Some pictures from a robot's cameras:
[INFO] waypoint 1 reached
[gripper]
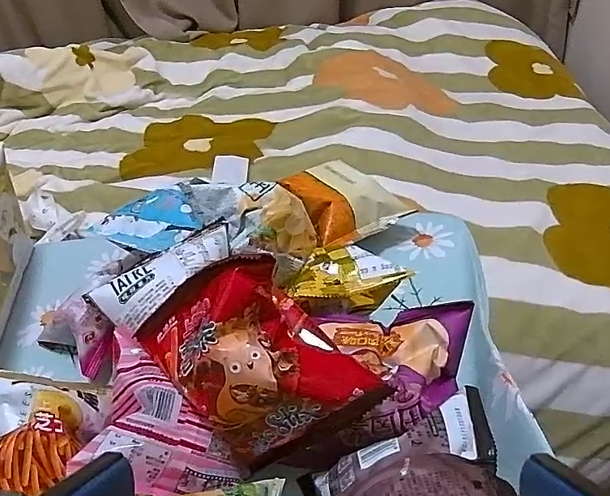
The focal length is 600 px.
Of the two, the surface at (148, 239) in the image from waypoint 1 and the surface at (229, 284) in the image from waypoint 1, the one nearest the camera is the surface at (229, 284) in the image from waypoint 1.
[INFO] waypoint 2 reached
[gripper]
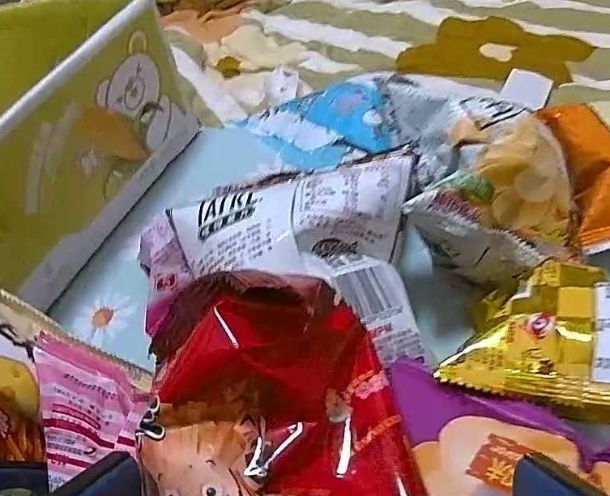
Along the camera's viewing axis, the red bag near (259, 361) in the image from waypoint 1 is 0.314 m out.
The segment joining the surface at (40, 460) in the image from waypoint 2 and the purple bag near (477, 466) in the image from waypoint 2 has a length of 0.172 m.
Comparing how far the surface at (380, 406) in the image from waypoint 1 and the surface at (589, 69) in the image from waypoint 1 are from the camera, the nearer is the surface at (380, 406) in the image from waypoint 1.
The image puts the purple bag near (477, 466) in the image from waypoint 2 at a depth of 0.168 m.
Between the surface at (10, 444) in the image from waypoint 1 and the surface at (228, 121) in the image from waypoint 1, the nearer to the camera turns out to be the surface at (10, 444) in the image from waypoint 1.
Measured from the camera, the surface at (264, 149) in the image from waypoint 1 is 1.032 m away.
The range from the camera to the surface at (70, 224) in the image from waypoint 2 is 0.351 m.
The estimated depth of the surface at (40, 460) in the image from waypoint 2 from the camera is 0.221 m.
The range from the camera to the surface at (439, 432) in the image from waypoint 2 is 0.181 m.
